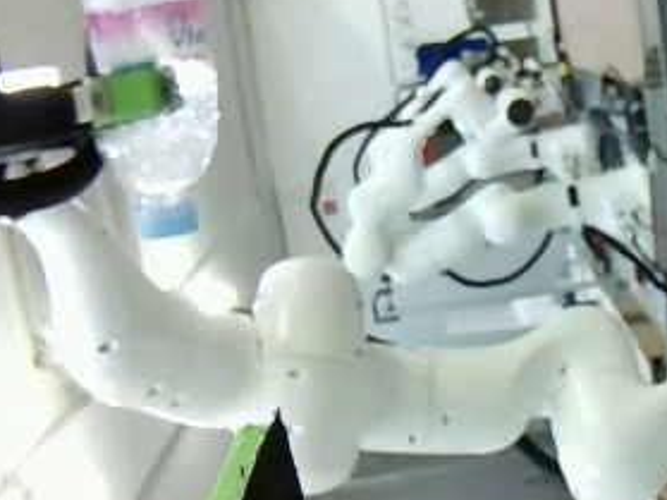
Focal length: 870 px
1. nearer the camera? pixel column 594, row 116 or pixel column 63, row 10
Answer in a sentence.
That would be pixel column 594, row 116.
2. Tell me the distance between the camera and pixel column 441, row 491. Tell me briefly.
About 4.58 m.
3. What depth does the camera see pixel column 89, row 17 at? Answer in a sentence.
It's about 0.41 m away.
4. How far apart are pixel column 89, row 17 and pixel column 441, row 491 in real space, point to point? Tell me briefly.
Roughly 4.45 m in a straight line.
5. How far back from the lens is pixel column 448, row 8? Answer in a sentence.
Pixel column 448, row 8 sits about 6.05 m away.
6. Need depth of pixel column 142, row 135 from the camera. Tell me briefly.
Roughly 0.42 m from the viewpoint.
